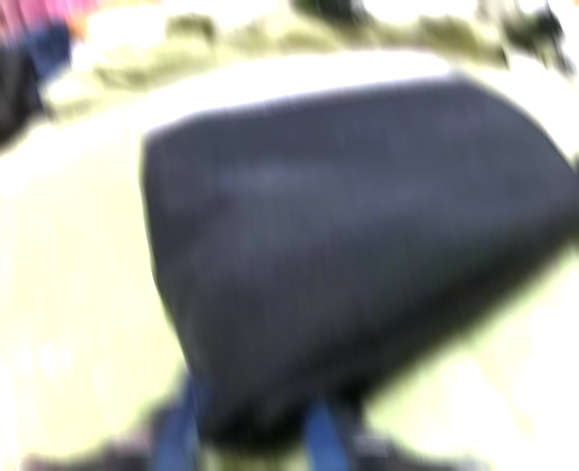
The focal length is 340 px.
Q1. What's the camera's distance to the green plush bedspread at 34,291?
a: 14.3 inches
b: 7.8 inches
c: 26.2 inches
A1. b

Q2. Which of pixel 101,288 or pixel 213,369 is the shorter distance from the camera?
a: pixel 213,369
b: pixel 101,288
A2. a

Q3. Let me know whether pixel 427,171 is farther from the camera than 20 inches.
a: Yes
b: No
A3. b

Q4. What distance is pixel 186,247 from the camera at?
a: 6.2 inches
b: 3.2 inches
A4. a

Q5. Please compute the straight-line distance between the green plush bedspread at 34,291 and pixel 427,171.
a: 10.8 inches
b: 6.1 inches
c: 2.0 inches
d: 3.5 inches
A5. a

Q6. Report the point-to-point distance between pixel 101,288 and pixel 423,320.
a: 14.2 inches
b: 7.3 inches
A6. b

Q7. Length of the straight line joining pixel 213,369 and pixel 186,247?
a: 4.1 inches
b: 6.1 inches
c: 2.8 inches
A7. c

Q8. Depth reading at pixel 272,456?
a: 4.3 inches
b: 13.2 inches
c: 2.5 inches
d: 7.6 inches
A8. a

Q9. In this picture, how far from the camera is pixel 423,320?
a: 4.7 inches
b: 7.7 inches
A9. a

